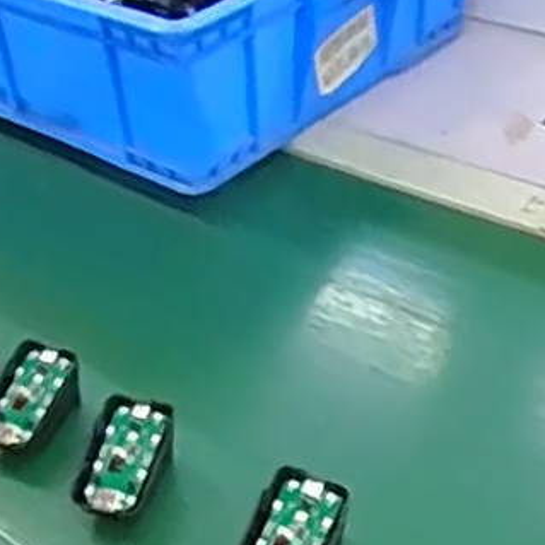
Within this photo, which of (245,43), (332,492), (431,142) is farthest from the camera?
(431,142)

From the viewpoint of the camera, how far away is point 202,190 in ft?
2.72

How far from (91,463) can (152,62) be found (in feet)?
1.07

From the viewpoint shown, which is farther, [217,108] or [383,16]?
[383,16]

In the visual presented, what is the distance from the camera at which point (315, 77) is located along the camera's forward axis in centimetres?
89.3

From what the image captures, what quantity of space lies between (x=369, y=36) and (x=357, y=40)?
0.049 feet

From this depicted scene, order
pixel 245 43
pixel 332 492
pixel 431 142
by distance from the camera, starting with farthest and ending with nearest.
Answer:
pixel 431 142, pixel 245 43, pixel 332 492

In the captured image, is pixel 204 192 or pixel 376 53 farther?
pixel 376 53

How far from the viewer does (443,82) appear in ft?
3.24

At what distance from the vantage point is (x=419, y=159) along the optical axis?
85.4 cm

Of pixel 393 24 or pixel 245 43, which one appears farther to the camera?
pixel 393 24

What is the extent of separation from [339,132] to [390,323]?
0.804ft

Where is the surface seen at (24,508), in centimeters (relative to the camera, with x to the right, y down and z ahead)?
(-14.4, 13.7, 62.2)

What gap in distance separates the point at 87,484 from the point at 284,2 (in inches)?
16.13

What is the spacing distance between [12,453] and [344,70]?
17.76 inches

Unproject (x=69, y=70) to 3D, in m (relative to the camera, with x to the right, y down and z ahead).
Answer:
(-0.166, -0.165, 0.873)

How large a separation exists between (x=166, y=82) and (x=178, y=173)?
0.241 ft

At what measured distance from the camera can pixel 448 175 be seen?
833mm

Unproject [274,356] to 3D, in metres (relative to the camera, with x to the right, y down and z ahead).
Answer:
(0.001, 0.069, 0.894)

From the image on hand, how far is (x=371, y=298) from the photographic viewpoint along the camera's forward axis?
730 mm

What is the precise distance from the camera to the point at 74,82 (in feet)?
2.88

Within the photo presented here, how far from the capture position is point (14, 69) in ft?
3.02

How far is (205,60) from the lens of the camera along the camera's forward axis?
780 millimetres
